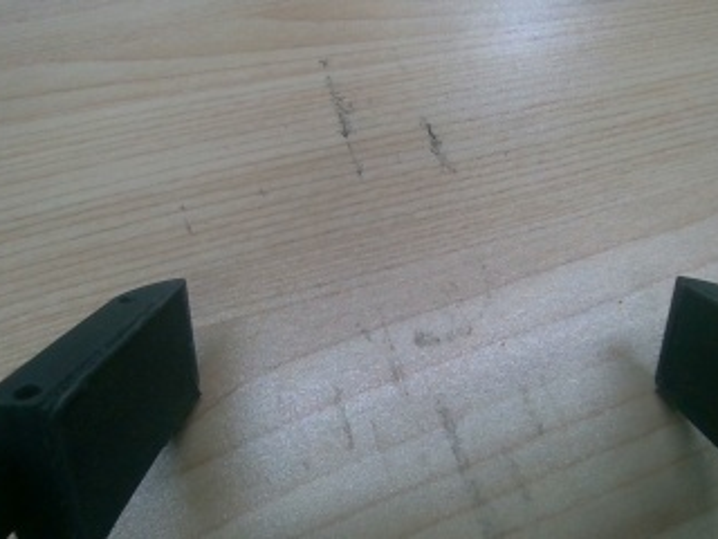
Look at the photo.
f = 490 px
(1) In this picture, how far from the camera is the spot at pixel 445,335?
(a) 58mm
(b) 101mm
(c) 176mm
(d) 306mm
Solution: (b)
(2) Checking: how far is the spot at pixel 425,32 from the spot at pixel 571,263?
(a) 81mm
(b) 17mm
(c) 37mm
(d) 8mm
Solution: (a)
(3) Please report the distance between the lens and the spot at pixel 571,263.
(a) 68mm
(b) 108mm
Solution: (b)
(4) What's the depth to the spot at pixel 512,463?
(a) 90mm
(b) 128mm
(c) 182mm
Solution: (a)
